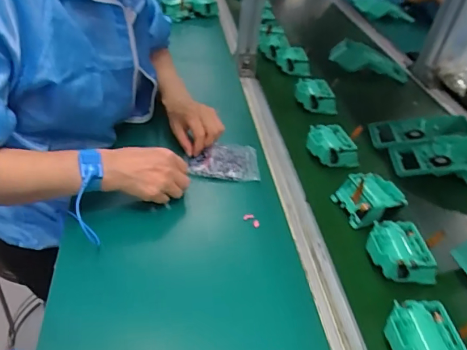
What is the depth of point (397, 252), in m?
0.519
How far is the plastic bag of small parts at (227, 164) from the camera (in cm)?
67.8
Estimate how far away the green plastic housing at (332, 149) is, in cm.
72.5
